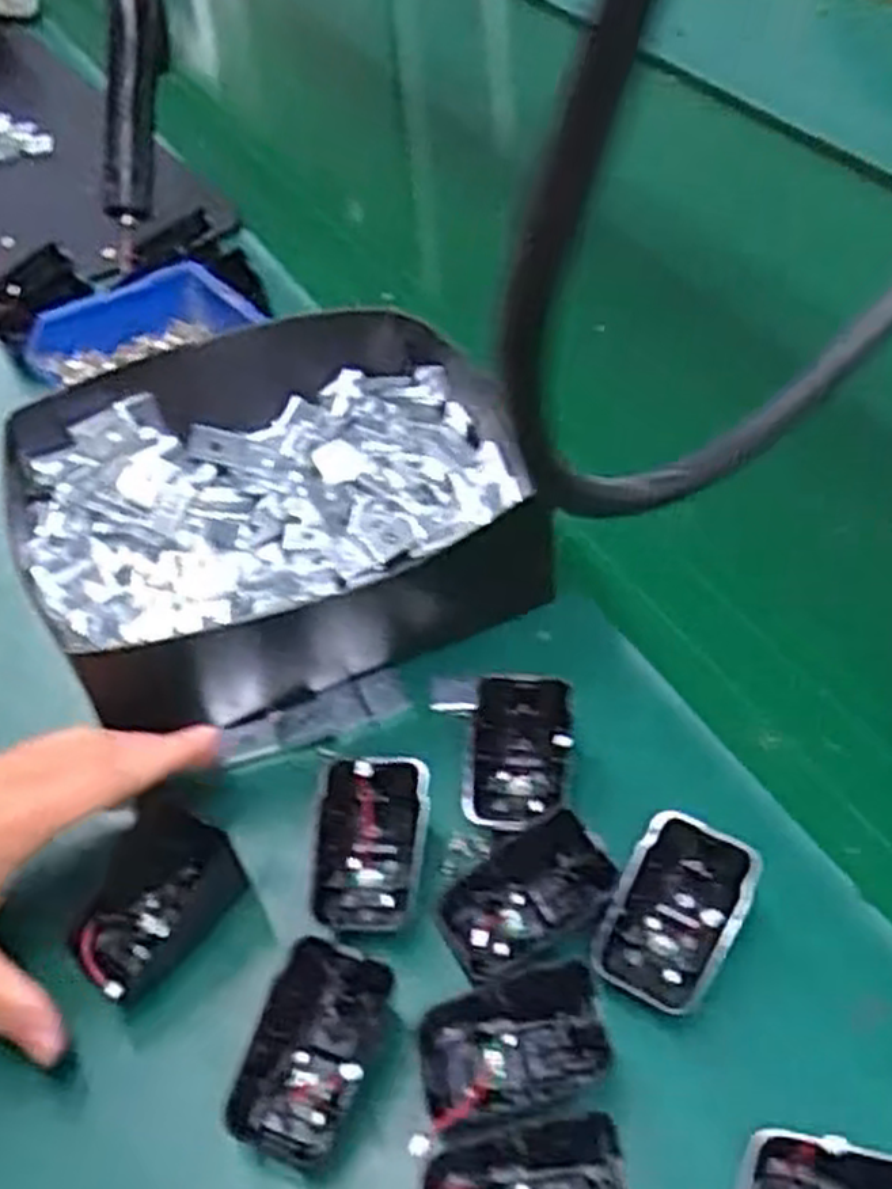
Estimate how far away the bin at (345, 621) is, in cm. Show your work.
Endpoints: (28, 593), (503, 418)
Actual span ≈ 26.9 cm
Span in pixels = √((503 - 28)² + (593 - 418)²) = 506 px
Focal length ≈ 1030 px
Distance from the camera = focal length × actual span / span in pixels = 1030 × 26.9 / 506 = 54.8 cm
